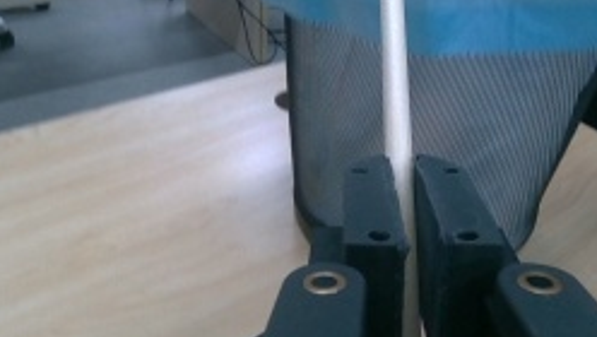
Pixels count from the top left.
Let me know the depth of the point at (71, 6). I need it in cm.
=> around 222.0 centimeters
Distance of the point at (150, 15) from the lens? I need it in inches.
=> around 87.0 inches
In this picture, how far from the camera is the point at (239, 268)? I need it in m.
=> around 0.375 meters
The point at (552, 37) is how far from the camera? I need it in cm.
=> around 21.2 centimeters
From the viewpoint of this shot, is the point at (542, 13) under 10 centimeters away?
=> no
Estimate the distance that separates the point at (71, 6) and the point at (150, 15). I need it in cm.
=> around 32.1 centimeters
